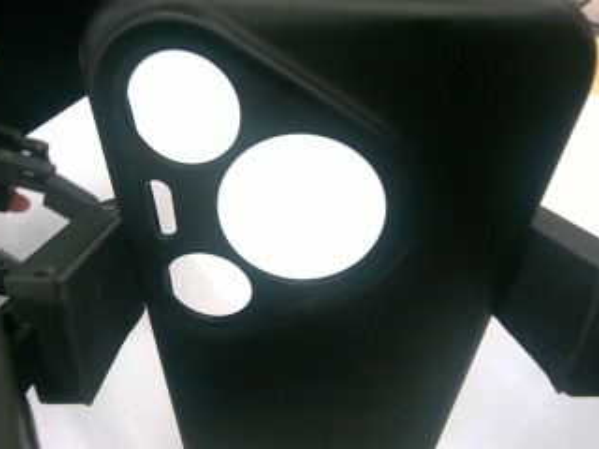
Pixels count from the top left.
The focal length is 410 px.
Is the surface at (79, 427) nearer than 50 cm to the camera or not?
Yes
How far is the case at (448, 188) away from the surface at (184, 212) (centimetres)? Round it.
5 cm
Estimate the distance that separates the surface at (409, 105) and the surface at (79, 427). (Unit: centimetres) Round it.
29 cm
